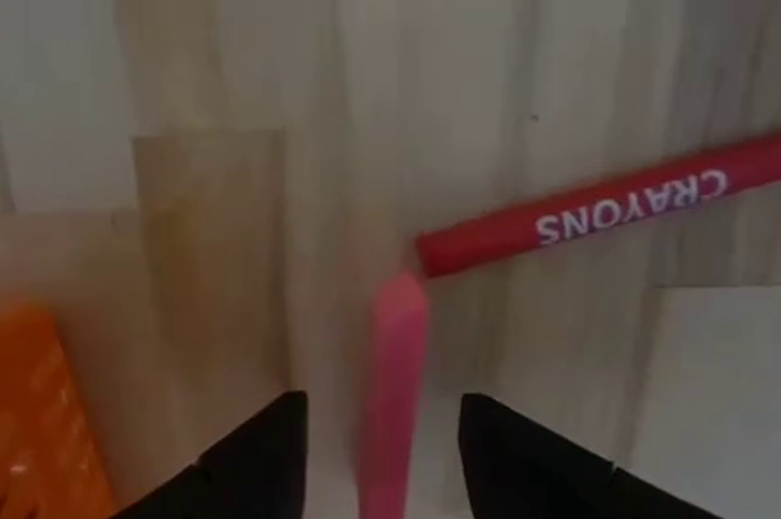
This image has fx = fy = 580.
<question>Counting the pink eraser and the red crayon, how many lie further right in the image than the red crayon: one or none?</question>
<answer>None</answer>
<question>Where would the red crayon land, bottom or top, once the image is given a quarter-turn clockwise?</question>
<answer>Bottom</answer>
